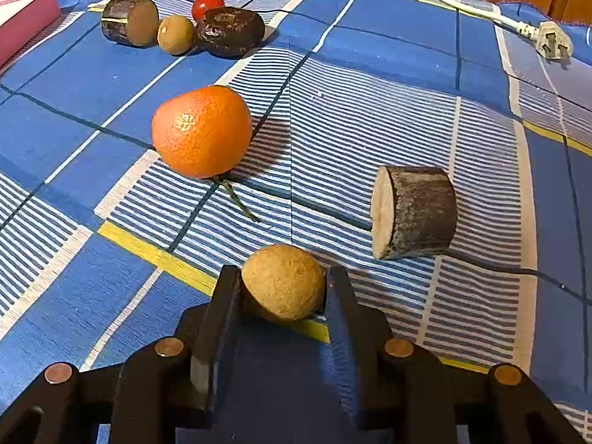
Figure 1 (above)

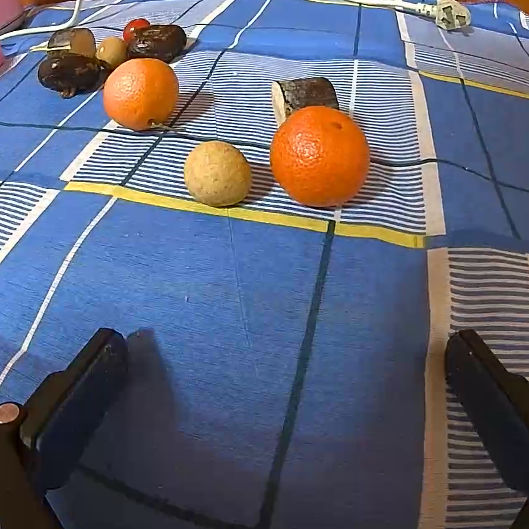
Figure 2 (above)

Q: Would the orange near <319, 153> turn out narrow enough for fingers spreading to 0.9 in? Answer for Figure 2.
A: no
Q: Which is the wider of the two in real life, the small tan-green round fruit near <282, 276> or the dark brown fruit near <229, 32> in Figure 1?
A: the dark brown fruit
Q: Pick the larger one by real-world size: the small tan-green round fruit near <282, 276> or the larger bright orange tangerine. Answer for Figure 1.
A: the larger bright orange tangerine
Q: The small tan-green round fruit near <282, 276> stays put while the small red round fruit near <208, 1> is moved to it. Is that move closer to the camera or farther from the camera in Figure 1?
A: closer
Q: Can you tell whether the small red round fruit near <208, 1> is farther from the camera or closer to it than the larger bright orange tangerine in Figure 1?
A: farther
